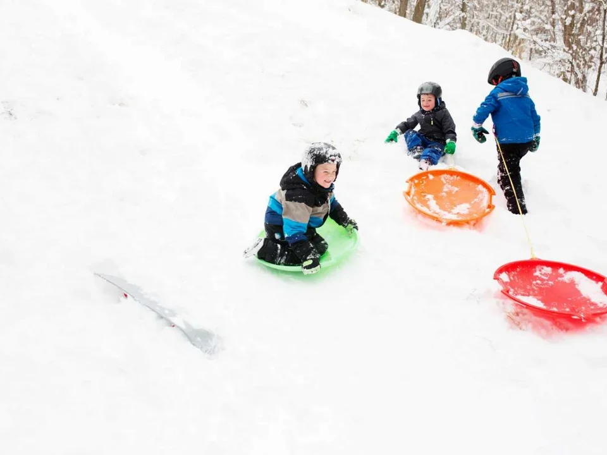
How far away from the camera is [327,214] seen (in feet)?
10.1

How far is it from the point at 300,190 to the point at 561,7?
11.0 m

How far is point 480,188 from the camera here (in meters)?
3.88

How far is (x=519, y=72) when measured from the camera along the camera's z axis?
402cm

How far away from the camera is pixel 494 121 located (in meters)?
4.09

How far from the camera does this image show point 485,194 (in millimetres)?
3806

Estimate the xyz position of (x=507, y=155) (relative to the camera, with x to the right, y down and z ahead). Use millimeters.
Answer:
(2029, -721, 4104)

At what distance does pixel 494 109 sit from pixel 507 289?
7.27 ft

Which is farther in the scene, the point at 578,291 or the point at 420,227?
the point at 420,227

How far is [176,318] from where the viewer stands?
2252mm

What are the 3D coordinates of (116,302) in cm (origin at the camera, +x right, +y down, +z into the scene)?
(-106, 42, 241)

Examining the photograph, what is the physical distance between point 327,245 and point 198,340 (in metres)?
1.24

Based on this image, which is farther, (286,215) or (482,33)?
(482,33)

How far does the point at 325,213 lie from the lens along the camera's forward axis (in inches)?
120

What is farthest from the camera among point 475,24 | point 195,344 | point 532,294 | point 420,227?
point 475,24

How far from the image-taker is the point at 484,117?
157 inches

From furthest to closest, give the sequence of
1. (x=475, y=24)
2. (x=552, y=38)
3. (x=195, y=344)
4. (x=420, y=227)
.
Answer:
(x=475, y=24) → (x=552, y=38) → (x=420, y=227) → (x=195, y=344)

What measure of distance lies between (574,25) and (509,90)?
23.1 ft

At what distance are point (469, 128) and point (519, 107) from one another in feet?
4.91

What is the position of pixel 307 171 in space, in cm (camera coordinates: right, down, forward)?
(3, -37, 274)

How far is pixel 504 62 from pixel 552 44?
697 cm

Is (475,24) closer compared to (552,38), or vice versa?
(552,38)

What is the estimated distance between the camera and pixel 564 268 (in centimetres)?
283
